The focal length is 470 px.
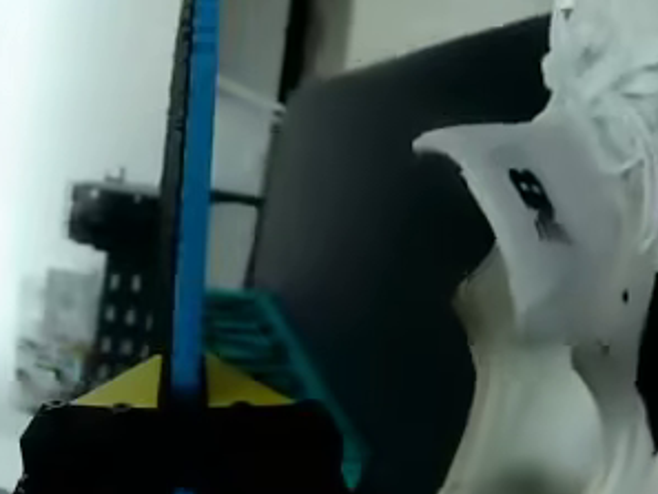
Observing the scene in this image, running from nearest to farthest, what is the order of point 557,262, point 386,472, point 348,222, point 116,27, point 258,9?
point 557,262
point 386,472
point 348,222
point 116,27
point 258,9

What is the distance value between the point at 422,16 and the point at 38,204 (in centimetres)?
253.2

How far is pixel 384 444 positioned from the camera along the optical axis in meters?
0.394

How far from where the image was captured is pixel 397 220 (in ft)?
1.432

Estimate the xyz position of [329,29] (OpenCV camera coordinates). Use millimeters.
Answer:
(54, -1287, 2623)

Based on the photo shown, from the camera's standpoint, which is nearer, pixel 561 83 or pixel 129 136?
pixel 561 83

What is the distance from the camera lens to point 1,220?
2.525 metres

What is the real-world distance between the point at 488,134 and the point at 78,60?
305.5 centimetres

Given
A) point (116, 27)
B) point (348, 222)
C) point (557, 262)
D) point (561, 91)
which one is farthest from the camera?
point (116, 27)

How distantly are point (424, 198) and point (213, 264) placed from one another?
9.604 ft

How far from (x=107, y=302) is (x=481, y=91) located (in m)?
2.725

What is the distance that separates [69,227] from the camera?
244.5cm

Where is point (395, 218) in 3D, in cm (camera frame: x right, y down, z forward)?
(6.3, -2.5, 43.9)

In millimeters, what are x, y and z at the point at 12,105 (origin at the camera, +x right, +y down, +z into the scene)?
(-1980, -884, 2371)

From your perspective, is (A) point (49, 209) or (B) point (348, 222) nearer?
(B) point (348, 222)

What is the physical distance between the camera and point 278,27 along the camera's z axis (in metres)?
2.978

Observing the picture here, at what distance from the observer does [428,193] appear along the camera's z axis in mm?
393

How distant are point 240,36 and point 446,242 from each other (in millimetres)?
2970

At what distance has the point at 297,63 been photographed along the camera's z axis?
3.084 meters

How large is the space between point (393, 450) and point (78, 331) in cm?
282.7

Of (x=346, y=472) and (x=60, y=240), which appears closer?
(x=346, y=472)

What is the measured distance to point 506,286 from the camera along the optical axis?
0.516 ft

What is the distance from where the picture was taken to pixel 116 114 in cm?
264.3
